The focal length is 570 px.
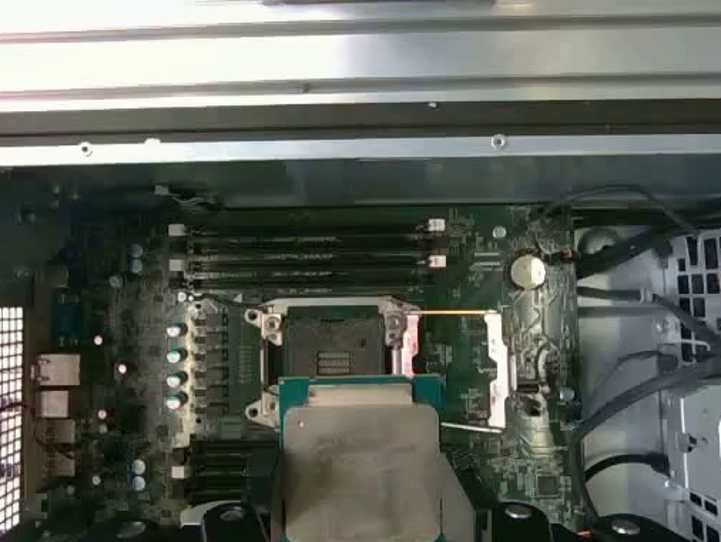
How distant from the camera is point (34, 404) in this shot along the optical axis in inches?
11.62

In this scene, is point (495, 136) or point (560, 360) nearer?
point (495, 136)

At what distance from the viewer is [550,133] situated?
0.620ft

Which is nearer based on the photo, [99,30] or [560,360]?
[560,360]

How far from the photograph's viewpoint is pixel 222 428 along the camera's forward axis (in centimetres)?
32.6

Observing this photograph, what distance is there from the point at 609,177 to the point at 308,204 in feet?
0.522

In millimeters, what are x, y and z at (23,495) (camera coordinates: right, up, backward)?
(-176, -117, -286)

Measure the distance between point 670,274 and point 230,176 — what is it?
268 mm

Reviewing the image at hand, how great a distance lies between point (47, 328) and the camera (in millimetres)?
309

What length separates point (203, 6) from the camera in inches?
14.27

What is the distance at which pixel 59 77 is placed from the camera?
35.5cm

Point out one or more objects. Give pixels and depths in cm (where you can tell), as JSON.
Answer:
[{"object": "cpu cover", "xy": [495, 370]}, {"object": "green motherboard", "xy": [118, 334], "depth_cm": 32.6}]

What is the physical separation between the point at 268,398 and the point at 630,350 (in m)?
0.219

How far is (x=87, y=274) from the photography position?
1.074 ft

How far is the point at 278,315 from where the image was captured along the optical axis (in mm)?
325

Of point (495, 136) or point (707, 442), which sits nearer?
point (495, 136)

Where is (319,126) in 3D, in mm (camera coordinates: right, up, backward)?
(-14, 48, -186)

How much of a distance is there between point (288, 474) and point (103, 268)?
8.85 inches
